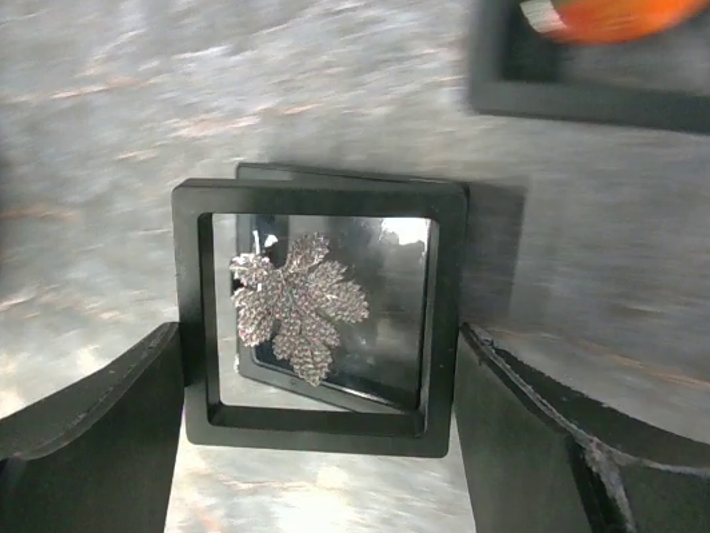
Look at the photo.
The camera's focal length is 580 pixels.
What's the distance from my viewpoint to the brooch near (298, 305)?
The depth is 162 millimetres.
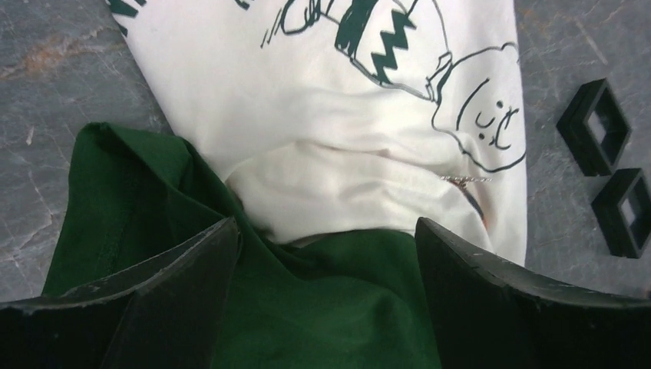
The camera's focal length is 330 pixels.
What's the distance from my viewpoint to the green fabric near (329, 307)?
The depth is 199 millimetres.
